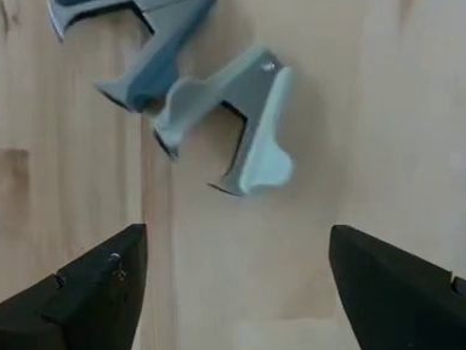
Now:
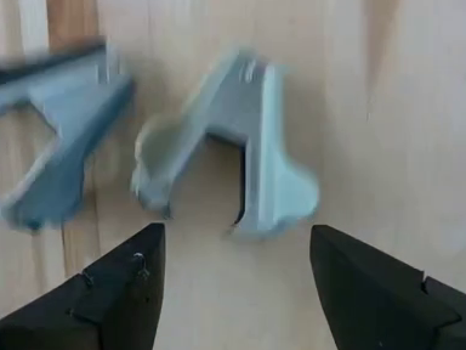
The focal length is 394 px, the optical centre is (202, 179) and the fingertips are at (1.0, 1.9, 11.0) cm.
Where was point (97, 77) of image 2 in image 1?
out of view
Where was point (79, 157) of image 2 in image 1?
[170, 54]
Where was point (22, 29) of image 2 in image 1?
out of view
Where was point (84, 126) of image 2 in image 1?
[173, 32]
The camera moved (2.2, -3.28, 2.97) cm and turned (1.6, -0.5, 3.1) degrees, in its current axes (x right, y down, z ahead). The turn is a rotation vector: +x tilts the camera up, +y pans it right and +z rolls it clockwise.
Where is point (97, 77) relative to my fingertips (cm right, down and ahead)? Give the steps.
Match in image 1: out of view, so can't triangulate
Estimated depth ≈ 11.2 cm
Right of the camera = (x − centre x) × depth ÷ focal length = (97 − 202) × 11.2 ÷ 394 = -3.0 cm
Down from the camera = (y − centre y) × depth ÷ focal length = (77 − 179) × 11.2 ÷ 394 = -2.9 cm
From the fingertips = (right, down, depth) − fingertips = (-3.0, -2.9, 11.2) − (1.0, 1.9, 11.0) = (-4.0, -4.8, 0.2) cm
Between the fingers? no
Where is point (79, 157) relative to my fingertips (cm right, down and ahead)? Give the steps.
Match in image 1: (170, 54)
Lens distortion: small
Corrected for the turn = (170, 54) rotated by (-1.6, 0.5, -3.1) degrees = (167, 68)
Disparity in y = 68 − 157 = -89 px
Pixels from centre = 68 − 179 = -111 px
Depth = (focal length × move down − pixels from centre × move ahead) ÷ disparity = (394 × (-3.28) − (-111) × 2.97) ÷ (-89) = (-1292.32 − (-329.67)) ÷ (-89) = -962.65 ÷ (-89) = 10.8 cm
Right of the camera = (x − centre x) × depth ÷ focal length = (79 − 202) × 10.8 ÷ 394 = -3.4 cm
Down from the camera = (y − centre y) × depth ÷ focal length = (157 − 179) × 10.8 ÷ 394 = -0.6 cm
From the fingertips = (right, down, depth) − fingertips = (-3.4, -0.6, 10.8) − (1.0, 1.9, 11.0) = (-4.4, -2.5, -0.2) cm
Between the fingers? no
